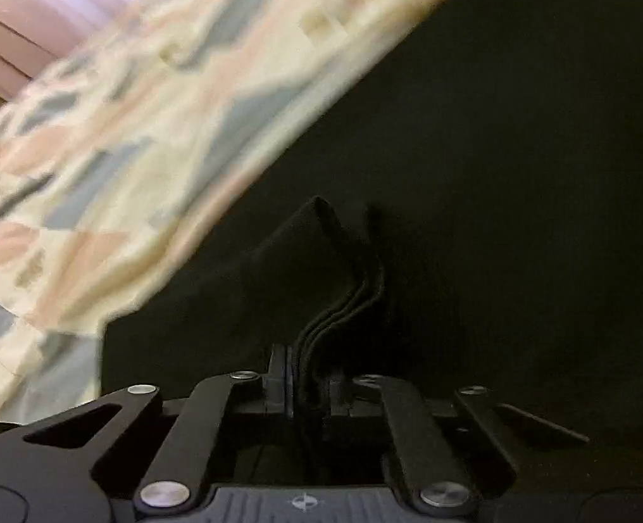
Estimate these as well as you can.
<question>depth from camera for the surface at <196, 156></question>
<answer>About 38.8 cm</answer>
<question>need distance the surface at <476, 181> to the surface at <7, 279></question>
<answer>About 60.0 cm</answer>
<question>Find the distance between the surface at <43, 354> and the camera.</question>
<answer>About 38.7 cm</answer>
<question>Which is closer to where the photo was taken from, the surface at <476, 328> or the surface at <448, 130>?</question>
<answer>The surface at <476, 328></answer>
